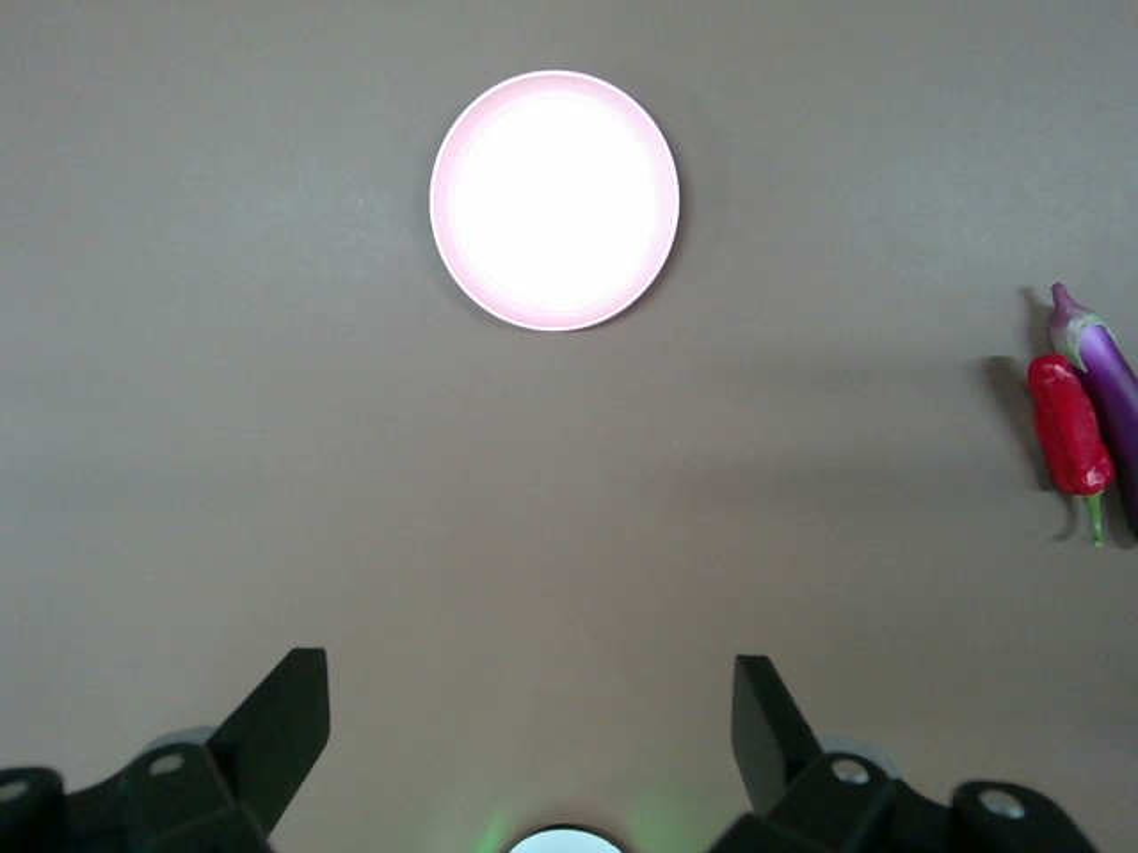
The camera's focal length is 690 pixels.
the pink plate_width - 19.7 cm
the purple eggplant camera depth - 54.1 cm
